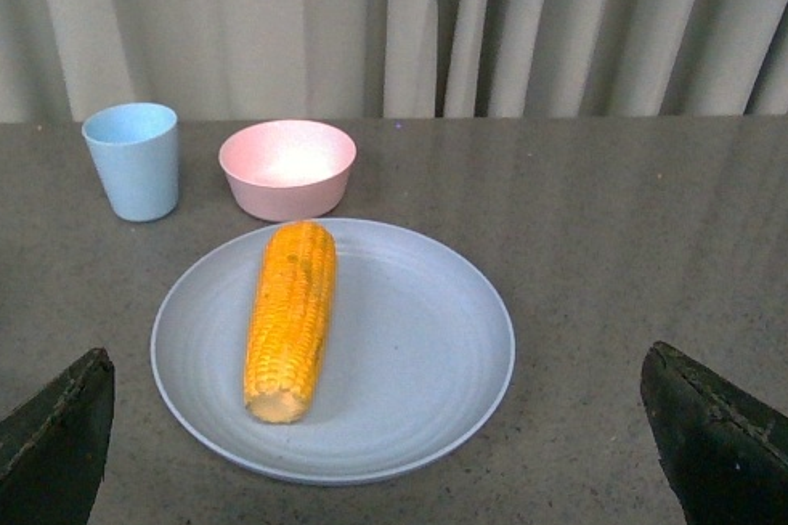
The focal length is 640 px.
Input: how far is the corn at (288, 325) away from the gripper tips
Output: Approximately 11.0in
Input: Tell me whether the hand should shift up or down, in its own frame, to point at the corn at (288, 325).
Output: Down
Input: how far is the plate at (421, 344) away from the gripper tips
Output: Approximately 12.9in
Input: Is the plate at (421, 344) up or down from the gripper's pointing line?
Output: Down
